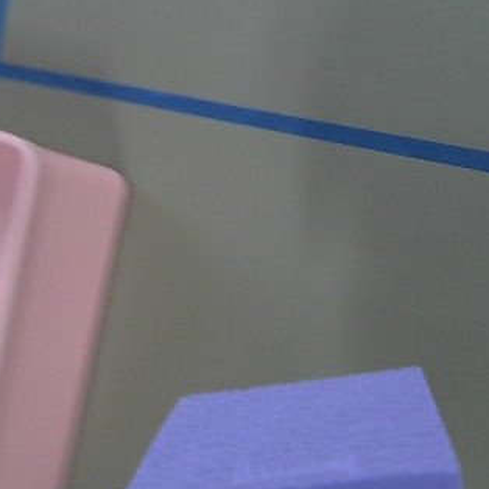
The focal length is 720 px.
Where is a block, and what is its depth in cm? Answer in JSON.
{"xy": [323, 478], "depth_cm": 11.7}
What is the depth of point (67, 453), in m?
0.418
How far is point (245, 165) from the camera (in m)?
0.393
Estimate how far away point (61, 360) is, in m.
0.385
